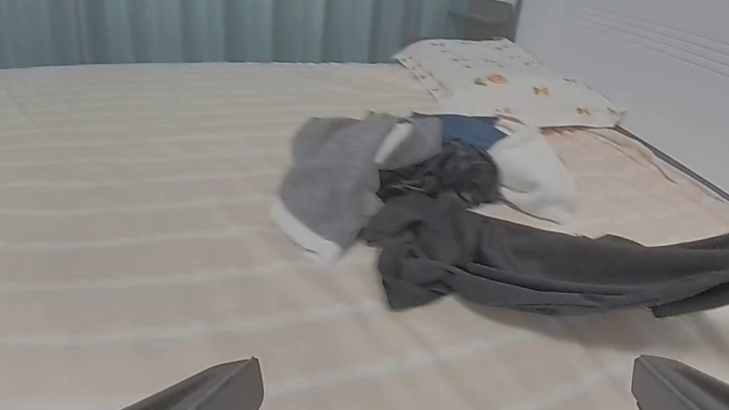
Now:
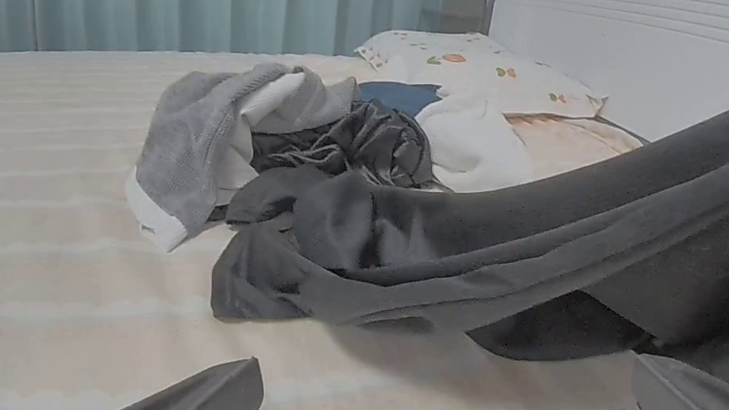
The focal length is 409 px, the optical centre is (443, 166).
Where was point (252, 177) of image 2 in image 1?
[380, 206]
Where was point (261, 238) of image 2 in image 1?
[401, 250]
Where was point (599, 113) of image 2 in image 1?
[618, 124]
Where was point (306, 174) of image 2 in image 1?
[419, 201]
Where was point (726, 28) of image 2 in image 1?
[727, 63]
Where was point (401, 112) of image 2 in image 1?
[478, 148]
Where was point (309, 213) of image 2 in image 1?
[435, 232]
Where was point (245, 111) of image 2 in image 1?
[377, 160]
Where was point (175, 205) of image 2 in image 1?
[328, 231]
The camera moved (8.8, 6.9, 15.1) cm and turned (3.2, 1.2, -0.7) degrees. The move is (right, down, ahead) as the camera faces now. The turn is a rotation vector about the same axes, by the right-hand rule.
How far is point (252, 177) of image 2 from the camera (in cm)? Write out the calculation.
Same point in image 1: (380, 206)
Lens distortion: too large to triangulate
Estimated depth ≈ 36.8 cm
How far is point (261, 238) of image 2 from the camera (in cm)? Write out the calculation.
Same point in image 1: (401, 250)
Lens distortion: too large to triangulate
Estimated depth ≈ 29.5 cm
